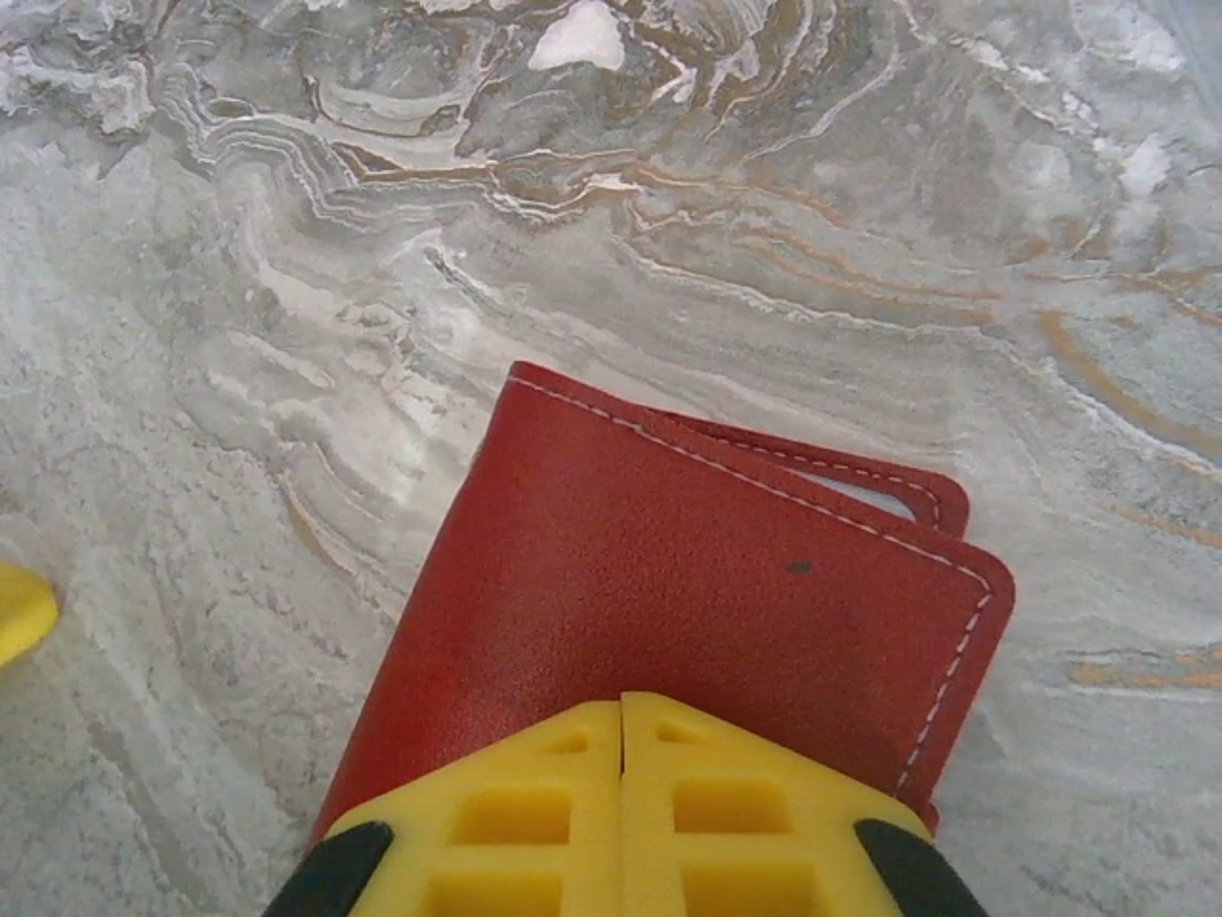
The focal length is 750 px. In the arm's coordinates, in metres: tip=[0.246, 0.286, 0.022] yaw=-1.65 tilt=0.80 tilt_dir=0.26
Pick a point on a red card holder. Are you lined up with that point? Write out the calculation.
Red card holder: pixel (707, 575)
Going straight down, the gripper lands at: (639, 738)
Error right in the picture ~ 0.013 m
Error up in the picture ~ 0.019 m
Picture right, in the arm's axes = (cos(yaw), sin(yaw)) = (cos(-1.65), sin(-1.65)) = (-0.079, -0.997)
Picture up, in the arm's axes = (-sin(yaw), cos(yaw)) = (0.997, -0.079)
Move = error right * picture right + error up * picture up = 0.013 * (-0.079, -0.997) + 0.019 * (0.997, -0.079) = (0.018, -0.014) m
New position = tip + move = (0.246, 0.286) + (0.018, -0.014) = (0.264, 0.272) m
Length of the move = sqrt(0.018**2 + (-0.014)**2) = 0.023 m
Lined up (within 0.02 m)? 0.023 >= 0.02, so no
